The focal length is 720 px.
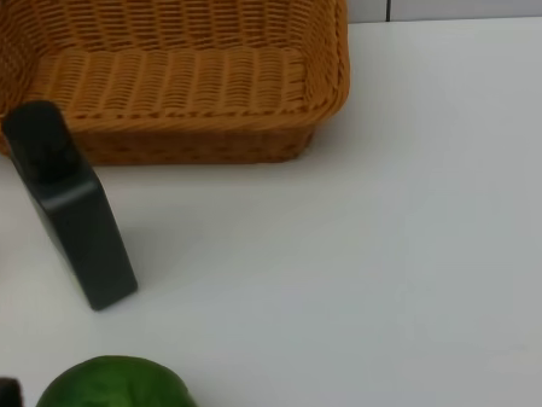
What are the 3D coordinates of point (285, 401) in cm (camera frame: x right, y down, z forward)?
(0.8, 11.3, 41.2)

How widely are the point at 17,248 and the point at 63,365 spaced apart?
110 millimetres

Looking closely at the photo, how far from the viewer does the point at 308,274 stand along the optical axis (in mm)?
476

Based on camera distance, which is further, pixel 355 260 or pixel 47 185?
pixel 355 260

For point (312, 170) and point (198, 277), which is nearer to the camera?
point (198, 277)

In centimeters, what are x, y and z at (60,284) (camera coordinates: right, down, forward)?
(-14.0, 5.4, 48.8)

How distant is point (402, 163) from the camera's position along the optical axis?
21.43 inches

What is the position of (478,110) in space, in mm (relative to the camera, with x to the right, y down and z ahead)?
(165, -74, 581)

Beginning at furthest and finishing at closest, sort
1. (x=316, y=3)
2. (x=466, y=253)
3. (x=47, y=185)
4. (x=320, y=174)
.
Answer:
(x=316, y=3) > (x=320, y=174) > (x=466, y=253) > (x=47, y=185)

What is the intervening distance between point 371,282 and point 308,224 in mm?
67

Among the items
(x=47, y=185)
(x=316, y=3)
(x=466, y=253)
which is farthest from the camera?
(x=316, y=3)

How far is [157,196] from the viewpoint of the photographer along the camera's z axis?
0.540 m

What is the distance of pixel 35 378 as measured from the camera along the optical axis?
438 mm

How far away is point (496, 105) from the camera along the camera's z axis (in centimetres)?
58.3

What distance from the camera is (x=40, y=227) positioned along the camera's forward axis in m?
0.526

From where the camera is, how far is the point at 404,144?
1.834ft

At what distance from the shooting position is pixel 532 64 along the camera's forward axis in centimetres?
61.8

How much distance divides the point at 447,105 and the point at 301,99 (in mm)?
118

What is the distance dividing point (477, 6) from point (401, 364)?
37.6 cm

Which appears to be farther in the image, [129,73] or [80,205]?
[129,73]

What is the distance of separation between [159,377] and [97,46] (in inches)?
14.60

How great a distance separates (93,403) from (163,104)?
0.958ft

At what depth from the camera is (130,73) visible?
0.620m
